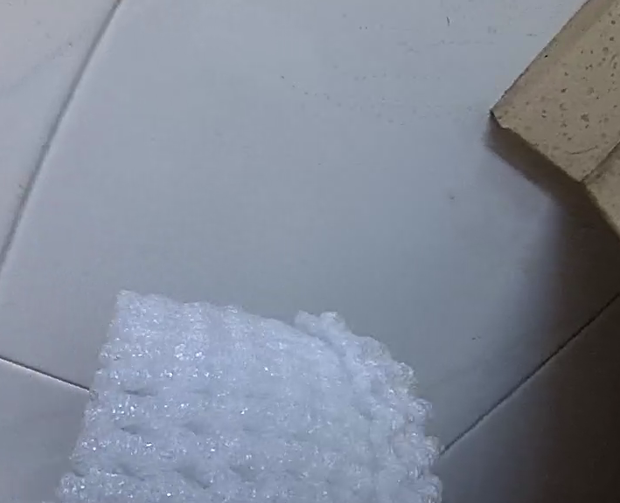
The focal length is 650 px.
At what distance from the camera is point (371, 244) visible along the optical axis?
0.278 m

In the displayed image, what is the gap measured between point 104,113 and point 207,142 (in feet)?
0.132

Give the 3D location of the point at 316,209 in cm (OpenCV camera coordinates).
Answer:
(0.3, -1.7, 26.5)

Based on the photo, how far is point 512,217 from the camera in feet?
0.940

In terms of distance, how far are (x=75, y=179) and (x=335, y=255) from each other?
0.111 m

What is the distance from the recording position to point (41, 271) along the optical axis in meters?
0.252

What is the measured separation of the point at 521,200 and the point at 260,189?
0.381 feet

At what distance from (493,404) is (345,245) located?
0.137 metres

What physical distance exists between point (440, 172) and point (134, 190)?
0.403ft

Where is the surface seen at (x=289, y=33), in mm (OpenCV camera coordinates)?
(-8, -80, 230)

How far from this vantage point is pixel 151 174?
0.244 metres

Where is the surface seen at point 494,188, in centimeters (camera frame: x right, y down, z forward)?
(7.9, -3.0, 27.7)

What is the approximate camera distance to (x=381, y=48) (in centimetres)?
23.9

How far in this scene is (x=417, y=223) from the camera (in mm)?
279

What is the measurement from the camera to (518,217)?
0.943 ft

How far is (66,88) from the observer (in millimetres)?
221

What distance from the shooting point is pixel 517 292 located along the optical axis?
1.008 ft
